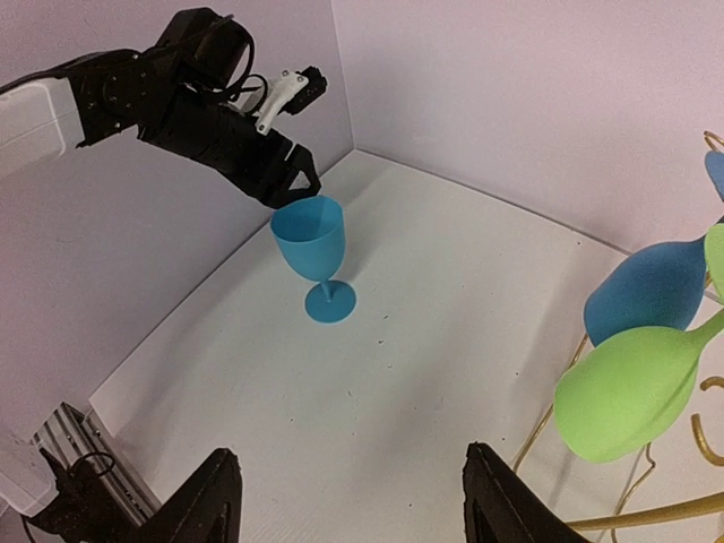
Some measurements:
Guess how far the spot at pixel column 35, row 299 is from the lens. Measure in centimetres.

38.3

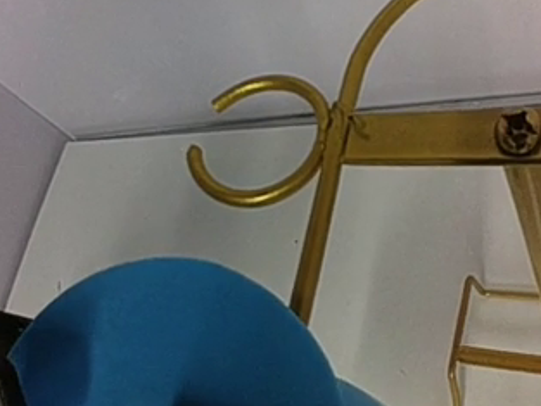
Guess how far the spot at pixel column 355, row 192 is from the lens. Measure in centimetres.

51.8

